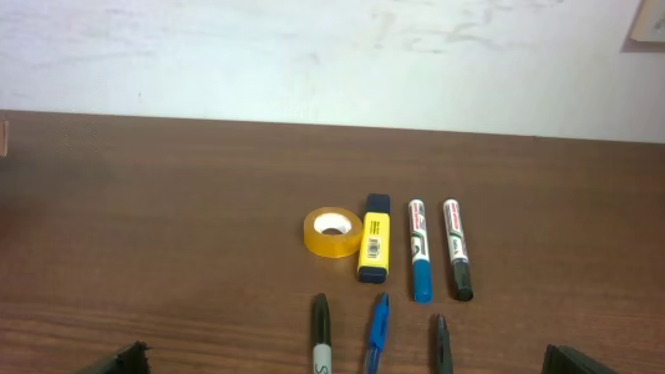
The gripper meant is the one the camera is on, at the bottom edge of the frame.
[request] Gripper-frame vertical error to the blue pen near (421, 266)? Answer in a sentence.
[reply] The up/down move of the end effector in its own frame that lines it up with the blue pen near (421, 266) is 11.0 cm down.
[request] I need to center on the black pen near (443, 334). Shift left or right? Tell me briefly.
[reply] Confirmed: right.
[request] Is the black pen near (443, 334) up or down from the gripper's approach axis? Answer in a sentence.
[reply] To aim directly at the black pen near (443, 334), the end effector must shift, in its own frame, down.
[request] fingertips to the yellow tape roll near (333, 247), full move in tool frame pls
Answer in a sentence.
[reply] You'd move 1.7 cm to the left, 10.6 cm down and 25.1 cm forward.
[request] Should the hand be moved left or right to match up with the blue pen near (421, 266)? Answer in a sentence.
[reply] I'm going with right.
